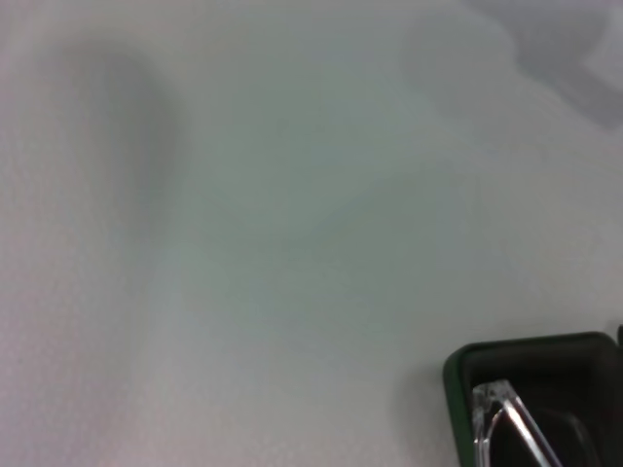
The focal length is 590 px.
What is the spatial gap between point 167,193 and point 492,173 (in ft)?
0.471

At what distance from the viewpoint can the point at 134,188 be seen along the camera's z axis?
23.9 cm

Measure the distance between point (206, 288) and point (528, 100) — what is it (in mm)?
179

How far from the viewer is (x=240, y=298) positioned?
229 millimetres

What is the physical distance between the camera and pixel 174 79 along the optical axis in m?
0.262

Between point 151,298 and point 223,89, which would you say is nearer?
point 151,298

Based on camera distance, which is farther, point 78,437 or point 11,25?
point 11,25

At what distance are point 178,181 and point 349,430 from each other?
120 millimetres

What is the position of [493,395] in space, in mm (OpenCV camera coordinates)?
(62, 57, 211)

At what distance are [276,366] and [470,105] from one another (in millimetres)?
154

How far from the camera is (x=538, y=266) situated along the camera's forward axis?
0.254 meters

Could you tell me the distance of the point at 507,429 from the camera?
207 millimetres

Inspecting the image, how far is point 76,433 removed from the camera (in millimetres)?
202

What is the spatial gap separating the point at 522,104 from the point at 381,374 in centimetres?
15.0

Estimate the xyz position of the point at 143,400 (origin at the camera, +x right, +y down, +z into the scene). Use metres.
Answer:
(-0.062, 0.058, 0.210)

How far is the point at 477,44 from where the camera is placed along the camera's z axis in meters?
0.297

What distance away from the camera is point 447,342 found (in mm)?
235

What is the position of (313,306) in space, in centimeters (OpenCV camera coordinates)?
(-0.2, 2.8, 23.3)

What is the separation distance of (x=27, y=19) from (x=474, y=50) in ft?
0.683

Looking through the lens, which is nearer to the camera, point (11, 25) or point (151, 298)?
point (151, 298)

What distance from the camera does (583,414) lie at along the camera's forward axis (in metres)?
0.220
